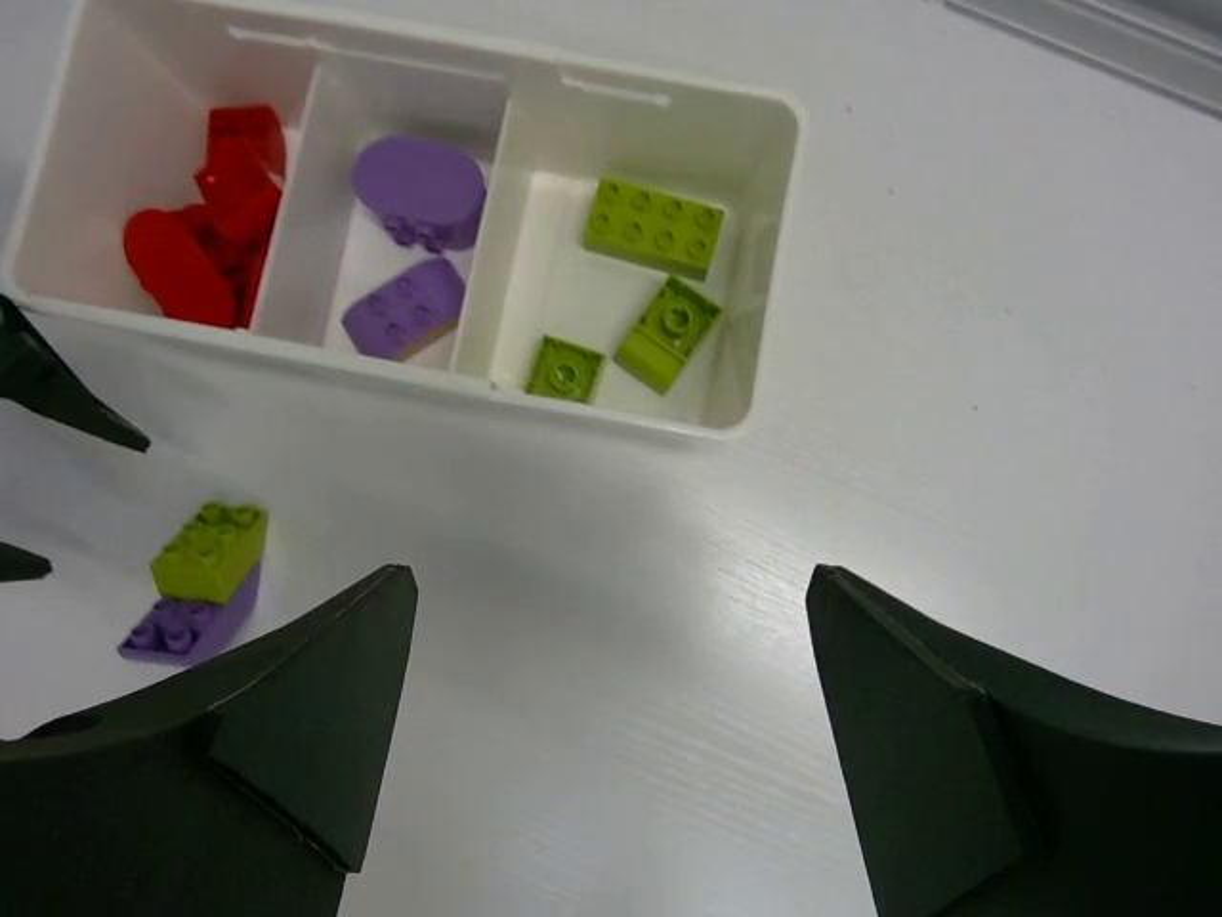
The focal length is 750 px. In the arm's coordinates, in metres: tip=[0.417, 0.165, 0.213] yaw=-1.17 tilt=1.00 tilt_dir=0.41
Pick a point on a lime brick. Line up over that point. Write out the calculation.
Lime brick: at (638, 224)
Going straight down, the gripper lands at: (628, 575)
Offset right in the picture: about 0.007 m
Offset up in the picture: about 0.168 m
Picture right, in the arm's axes = (cos(yaw), sin(yaw)) = (cos(-1.17), sin(-1.17)) = (0.390, -0.921)
Picture up, in the arm's axes = (-sin(yaw), cos(yaw)) = (0.921, 0.390)
Move = offset right * picture right + offset up * picture up = 0.007 * (0.390, -0.921) + 0.168 * (0.921, 0.390) = (0.157, 0.059) m
Target = tip + move = (0.417, 0.165) + (0.157, 0.059) = (0.574, 0.224) m
Distance to move = sqrt(0.157^2 + 0.059^2) = 0.168 m
Lined up to begin with (within 0.02 m)? 0.168 >= 0.02, so no
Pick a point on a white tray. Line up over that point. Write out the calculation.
White tray: at (554, 123)
Going straight down, the gripper lands at: (628, 575)
Offset right in the picture: about -0.031 m
Offset up in the picture: about 0.204 m
Picture right, in the arm's axes = (cos(yaw), sin(yaw)) = (cos(-1.17), sin(-1.17)) = (0.390, -0.921)
Picture up, in the arm's axes = (-sin(yaw), cos(yaw)) = (0.921, 0.390)
Move = offset right * picture right + offset up * picture up = -0.031 * (0.390, -0.921) + 0.204 * (0.921, 0.390) = (0.176, 0.108) m
Target = tip + move = (0.417, 0.165) + (0.176, 0.108) = (0.593, 0.273) m
Distance to move = sqrt(0.176^2 + 0.108^2) = 0.206 m
Lined up to begin with (within 0.02 m)? 0.206 >= 0.02, so no
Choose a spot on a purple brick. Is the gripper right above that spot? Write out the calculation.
Purple brick: at (184, 631)
Going straight down, the gripper lands at: (628, 575)
Offset right in the picture: about -0.193 m
Offset up in the picture: about -0.022 m
Picture right, in the arm's axes = (cos(yaw), sin(yaw)) = (cos(-1.17), sin(-1.17)) = (0.390, -0.921)
Picture up, in the arm's axes = (-sin(yaw), cos(yaw)) = (0.921, 0.390)
Move = offset right * picture right + offset up * picture up = -0.193 * (0.390, -0.921) + (-0.022) * (0.921, 0.390) = (-0.096, 0.169) m
Target = tip + move = (0.417, 0.165) + (-0.096, 0.169) = (0.321, 0.334) m
Distance to move = sqrt((-0.096)^2 + 0.169^2) = 0.194 m
Lined up (within 0.02 m)? 0.194 >= 0.02, so no
